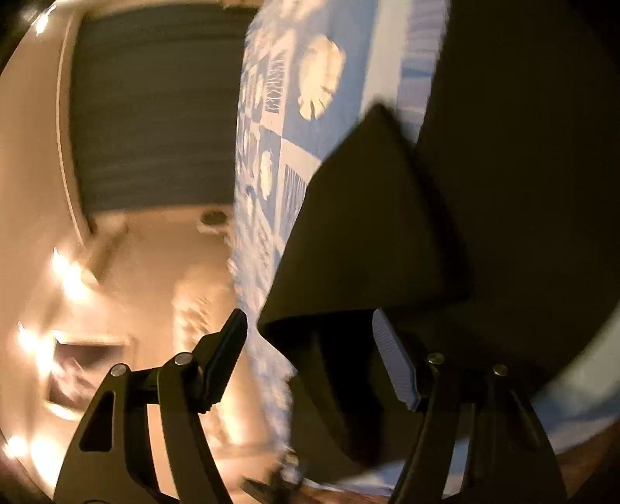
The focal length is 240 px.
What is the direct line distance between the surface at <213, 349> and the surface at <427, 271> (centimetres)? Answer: 10.7
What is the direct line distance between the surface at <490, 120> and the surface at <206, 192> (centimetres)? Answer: 315.8
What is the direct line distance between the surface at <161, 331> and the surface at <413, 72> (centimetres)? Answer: 228.1
